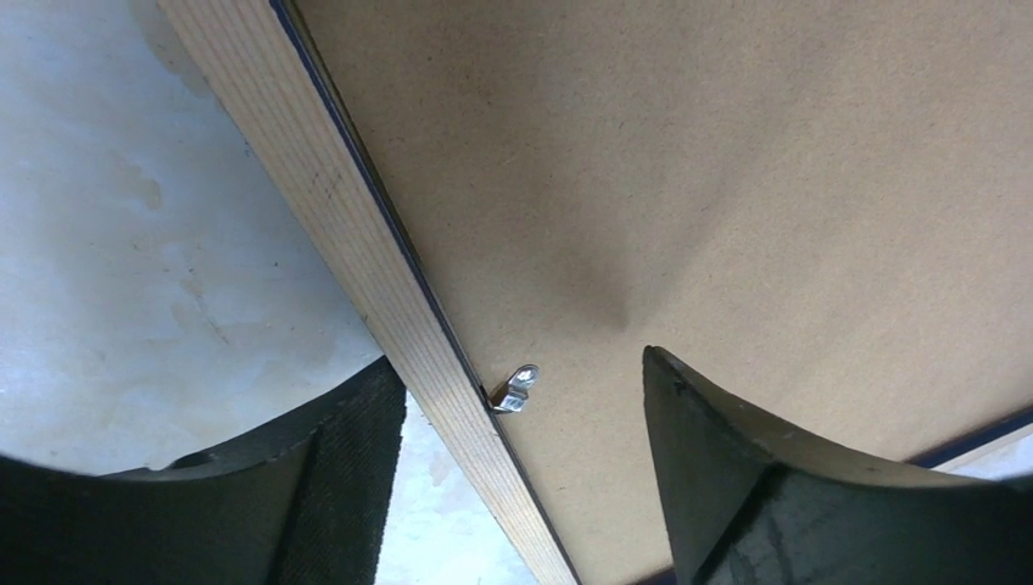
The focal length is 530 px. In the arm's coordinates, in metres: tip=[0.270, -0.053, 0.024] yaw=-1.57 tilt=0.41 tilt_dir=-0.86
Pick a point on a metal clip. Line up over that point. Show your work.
Metal clip: pixel (511, 393)
Going straight down, the gripper lands at: (519, 347)
Error right in the picture ≈ -0.003 m
Error up in the picture ≈ -0.017 m
Picture right, in the arm's axes = (cos(yaw), sin(yaw)) = (cos(-1.57), sin(-1.57)) = (0.001, -1.000)
Picture up, in the arm's axes = (-sin(yaw), cos(yaw)) = (1.000, 0.001)
Move = error right · picture right + error up · picture up = -0.003 · (0.001, -1.000) + (-0.017) · (1.000, 0.001) = (-0.017, 0.003) m
Target = tip + move = (0.270, -0.053) + (-0.017, 0.003) = (0.253, -0.050) m
Length of the move = √((-0.017)² + 0.003²) = 0.017 m
Already lined up (within 0.02 m)? 0.017 < 0.02, so yes
